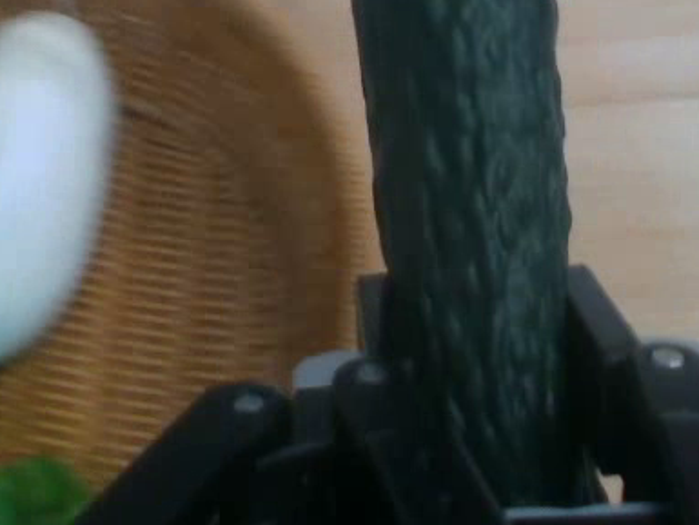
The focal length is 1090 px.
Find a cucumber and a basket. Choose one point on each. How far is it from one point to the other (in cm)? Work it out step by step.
Cucumber: at (452, 79), depth ≈ 14.9 cm
Basket: at (207, 226), depth ≈ 40.6 cm
Gap across the image ≈ 6.3 cm
Depth gap = 40.6 − 14.9 = 25.7 cm
Distance = √(gap across the image² + depth gap²) = √(6.3² + 25.7²) = 26.5 cm
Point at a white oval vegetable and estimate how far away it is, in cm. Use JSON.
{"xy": [6, 191], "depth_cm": 36.6}
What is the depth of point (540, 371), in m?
0.15
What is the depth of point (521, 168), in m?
0.15
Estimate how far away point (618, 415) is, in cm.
13.8
